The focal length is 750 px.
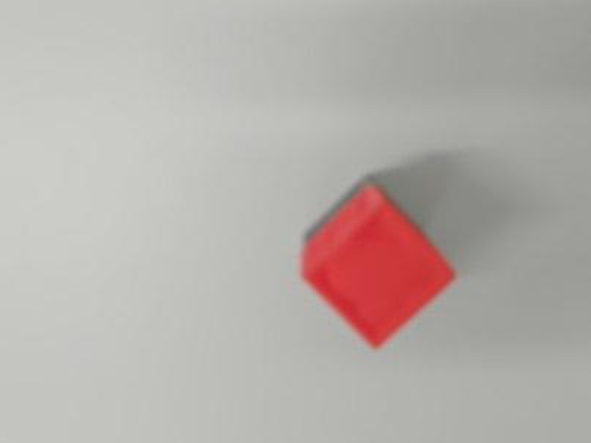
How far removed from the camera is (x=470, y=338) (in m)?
0.473

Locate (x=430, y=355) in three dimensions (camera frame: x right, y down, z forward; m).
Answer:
(0.087, 0.086, 0.476)

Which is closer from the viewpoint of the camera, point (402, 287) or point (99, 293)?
point (402, 287)

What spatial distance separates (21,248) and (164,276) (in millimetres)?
88

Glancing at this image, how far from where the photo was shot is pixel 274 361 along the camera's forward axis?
47.7cm

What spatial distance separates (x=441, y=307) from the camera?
0.470 metres

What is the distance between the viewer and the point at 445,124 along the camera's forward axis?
1.474ft

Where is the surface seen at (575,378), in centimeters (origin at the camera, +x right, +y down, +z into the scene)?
(18.2, 10.2, 47.7)

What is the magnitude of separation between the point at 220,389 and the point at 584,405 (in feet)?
0.782

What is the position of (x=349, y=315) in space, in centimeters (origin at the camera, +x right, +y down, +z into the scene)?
(2.6, 4.6, 36.0)

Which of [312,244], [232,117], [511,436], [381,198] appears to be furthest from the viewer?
[511,436]

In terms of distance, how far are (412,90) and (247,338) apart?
0.184 metres

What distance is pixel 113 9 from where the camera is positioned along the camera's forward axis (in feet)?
1.442

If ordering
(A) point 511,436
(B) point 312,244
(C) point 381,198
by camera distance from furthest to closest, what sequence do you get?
(A) point 511,436, (B) point 312,244, (C) point 381,198

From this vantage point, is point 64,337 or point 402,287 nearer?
point 402,287

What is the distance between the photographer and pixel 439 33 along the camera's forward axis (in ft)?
1.443

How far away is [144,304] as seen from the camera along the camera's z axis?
0.471m

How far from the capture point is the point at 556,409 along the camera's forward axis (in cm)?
48.1

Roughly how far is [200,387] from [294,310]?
8.1 cm

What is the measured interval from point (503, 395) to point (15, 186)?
1.091 ft

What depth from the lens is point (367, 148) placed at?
1.484 ft

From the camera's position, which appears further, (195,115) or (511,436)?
(511,436)

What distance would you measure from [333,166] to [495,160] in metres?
0.098
